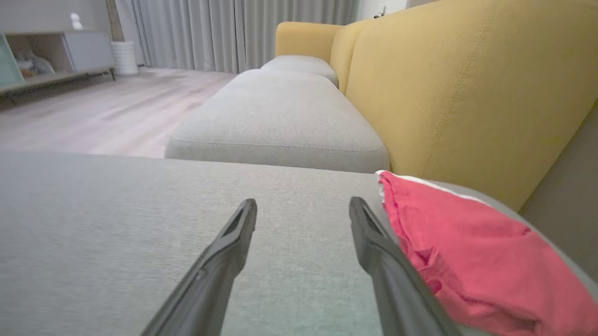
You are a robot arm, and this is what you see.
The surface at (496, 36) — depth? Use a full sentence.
In this image, the depth of the surface at (496, 36) is roughly 36.2 centimeters.
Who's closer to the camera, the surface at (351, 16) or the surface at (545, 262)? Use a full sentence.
The surface at (351, 16) and the surface at (545, 262) differ in depth, and the closer of them is the surface at (545, 262).
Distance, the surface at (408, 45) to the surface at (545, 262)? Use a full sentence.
The Euclidean distance from the surface at (408, 45) to the surface at (545, 262) measures 59.0 centimeters.
